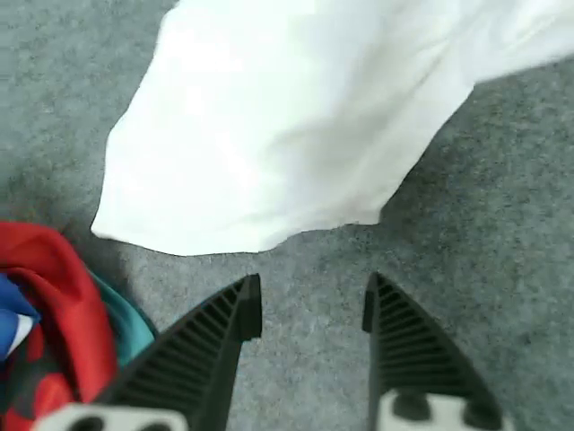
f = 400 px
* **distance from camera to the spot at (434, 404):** 7.5 cm
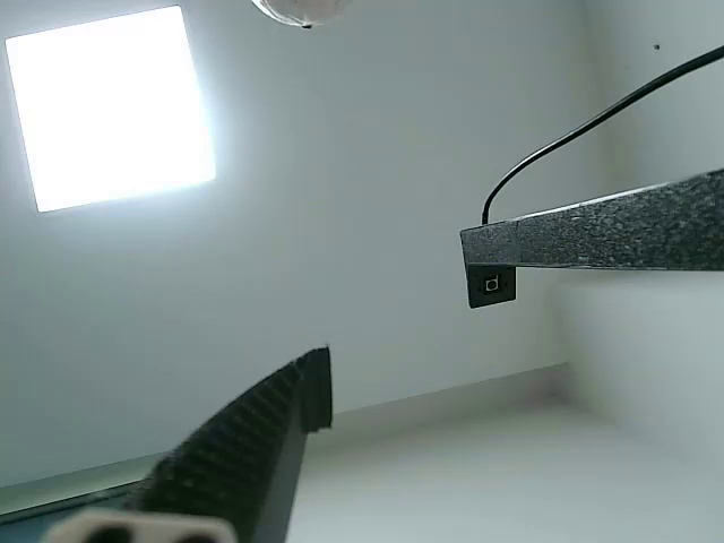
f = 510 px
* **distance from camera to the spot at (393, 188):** 116.4 cm
